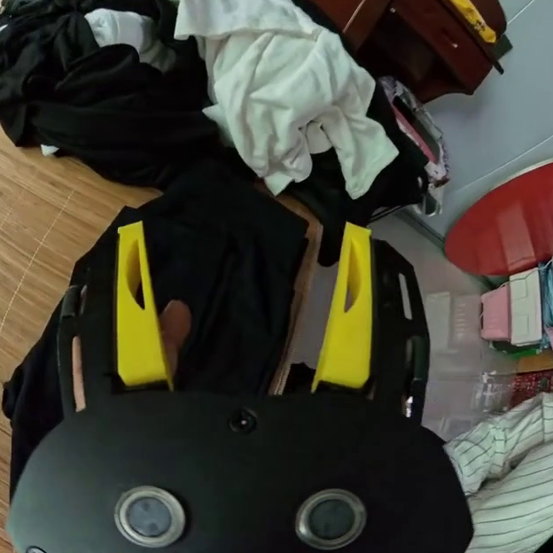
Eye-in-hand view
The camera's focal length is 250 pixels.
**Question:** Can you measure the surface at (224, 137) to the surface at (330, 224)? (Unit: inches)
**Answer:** Around 9.3 inches.

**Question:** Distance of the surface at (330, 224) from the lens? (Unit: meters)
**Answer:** I'd estimate 0.435 meters.

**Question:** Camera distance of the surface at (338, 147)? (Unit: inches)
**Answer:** Around 14.4 inches.

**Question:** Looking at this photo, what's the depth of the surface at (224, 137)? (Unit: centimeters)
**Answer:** The camera is 29.8 centimeters from the surface at (224, 137).

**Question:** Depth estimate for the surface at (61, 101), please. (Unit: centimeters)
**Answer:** Close to 16.9 centimeters.

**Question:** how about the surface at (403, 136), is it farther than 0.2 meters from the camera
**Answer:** Yes.

